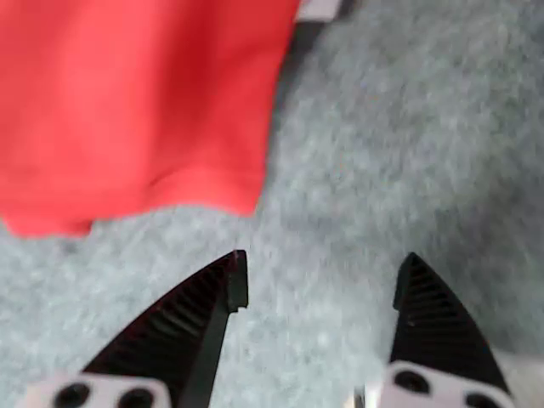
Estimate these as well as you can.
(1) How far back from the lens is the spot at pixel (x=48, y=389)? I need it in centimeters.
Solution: 7.1 cm
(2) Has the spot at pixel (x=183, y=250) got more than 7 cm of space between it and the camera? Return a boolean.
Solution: True
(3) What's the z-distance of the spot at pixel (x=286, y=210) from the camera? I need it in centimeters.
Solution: 15.9 cm
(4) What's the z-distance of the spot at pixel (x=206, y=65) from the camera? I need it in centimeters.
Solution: 14.0 cm
